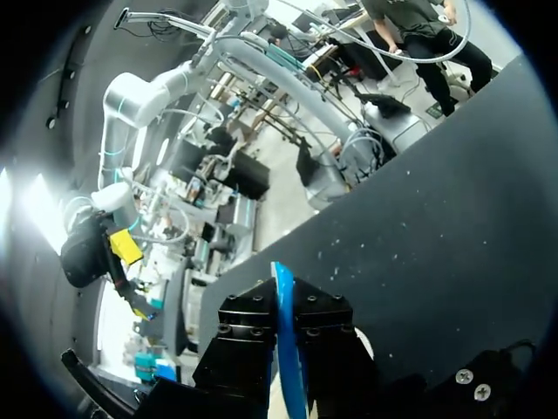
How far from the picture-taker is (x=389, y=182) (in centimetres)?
19.8

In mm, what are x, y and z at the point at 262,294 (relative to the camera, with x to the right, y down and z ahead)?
(-11, 42, 90)

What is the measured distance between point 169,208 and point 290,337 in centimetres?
205.0

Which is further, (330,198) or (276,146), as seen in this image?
(276,146)

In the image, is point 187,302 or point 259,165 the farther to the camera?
point 259,165

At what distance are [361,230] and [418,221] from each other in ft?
0.238

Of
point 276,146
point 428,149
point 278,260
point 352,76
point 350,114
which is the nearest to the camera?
point 428,149

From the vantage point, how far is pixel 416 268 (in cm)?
13.7

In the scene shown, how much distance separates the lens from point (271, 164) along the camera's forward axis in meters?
2.537

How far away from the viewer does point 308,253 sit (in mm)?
262

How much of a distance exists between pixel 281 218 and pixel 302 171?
83.0 centimetres

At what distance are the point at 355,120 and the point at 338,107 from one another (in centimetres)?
18.7

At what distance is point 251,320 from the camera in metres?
0.073

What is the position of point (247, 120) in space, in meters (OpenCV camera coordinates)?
(-0.866, -2.158, 3.803)

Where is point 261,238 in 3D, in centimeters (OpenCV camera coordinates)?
(-23.7, 25.0, 190.2)

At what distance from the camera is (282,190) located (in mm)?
1987

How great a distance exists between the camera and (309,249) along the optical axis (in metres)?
0.264

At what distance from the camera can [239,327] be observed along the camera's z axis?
70 mm

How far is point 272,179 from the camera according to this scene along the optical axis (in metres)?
2.294

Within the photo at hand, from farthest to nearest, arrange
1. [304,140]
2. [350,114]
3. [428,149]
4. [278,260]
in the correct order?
[304,140]
[350,114]
[278,260]
[428,149]

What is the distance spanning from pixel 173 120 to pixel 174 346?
5.902 metres

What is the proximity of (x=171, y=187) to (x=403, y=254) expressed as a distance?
6.891 feet
